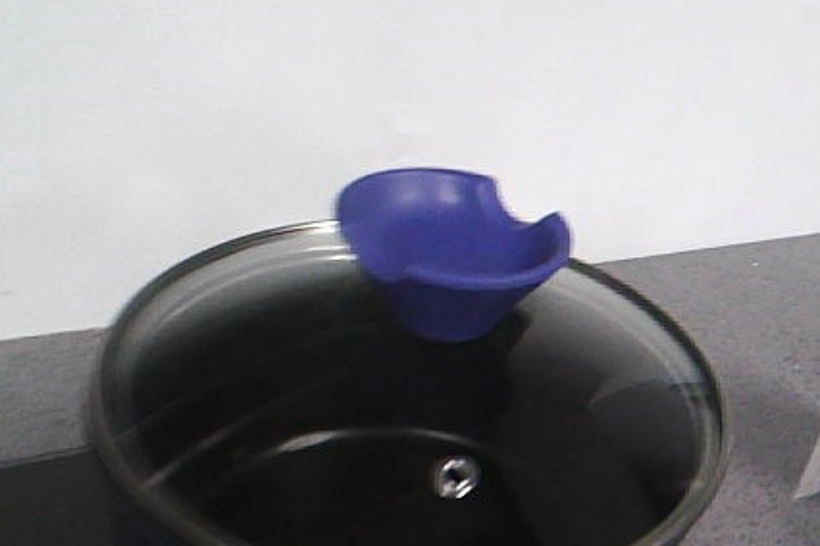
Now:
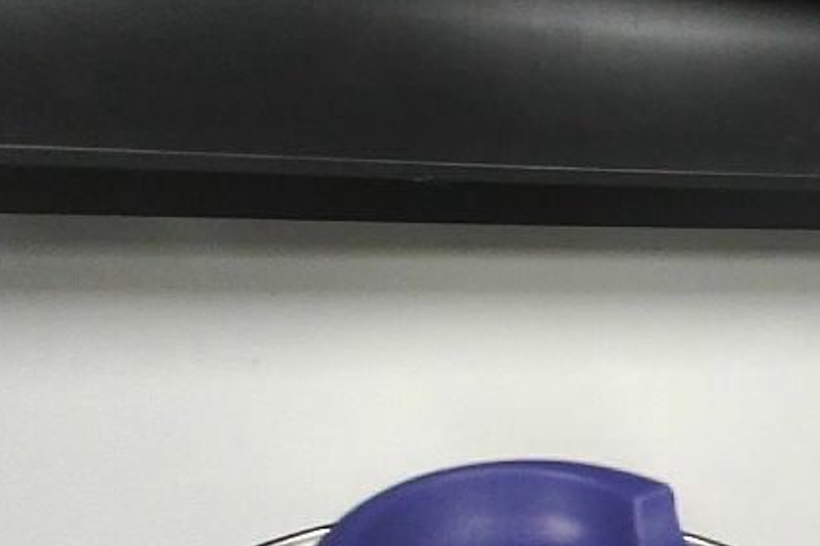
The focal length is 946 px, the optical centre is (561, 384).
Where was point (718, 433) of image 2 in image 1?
out of view
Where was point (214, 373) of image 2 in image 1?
out of view
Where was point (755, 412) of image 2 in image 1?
out of view
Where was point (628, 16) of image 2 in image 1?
out of view
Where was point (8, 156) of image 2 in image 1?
out of view
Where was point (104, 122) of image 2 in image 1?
out of view
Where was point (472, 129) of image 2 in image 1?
out of view
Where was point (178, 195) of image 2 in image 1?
out of view
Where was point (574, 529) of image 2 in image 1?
moved
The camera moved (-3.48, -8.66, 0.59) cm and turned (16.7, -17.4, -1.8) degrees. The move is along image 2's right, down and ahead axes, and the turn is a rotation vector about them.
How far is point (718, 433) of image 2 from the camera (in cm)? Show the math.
Match in image 1: out of view, so can't triangulate
Estimated depth ≈ 48.1 cm
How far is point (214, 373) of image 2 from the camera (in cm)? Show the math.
Match in image 1: out of view, so can't triangulate
Estimated depth ≈ 40.0 cm
